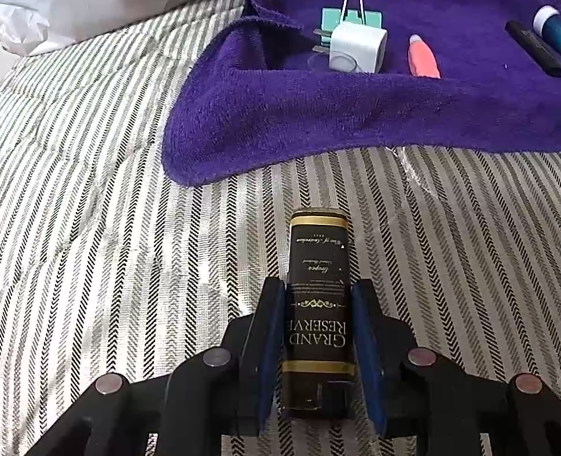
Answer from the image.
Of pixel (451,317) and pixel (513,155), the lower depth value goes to pixel (451,317).
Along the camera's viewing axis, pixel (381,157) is 6 inches out.
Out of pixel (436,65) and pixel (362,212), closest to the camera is pixel (362,212).
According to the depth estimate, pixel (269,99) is 6 inches from the camera.
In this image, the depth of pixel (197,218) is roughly 6 inches.
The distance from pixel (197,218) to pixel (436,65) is 6 inches.
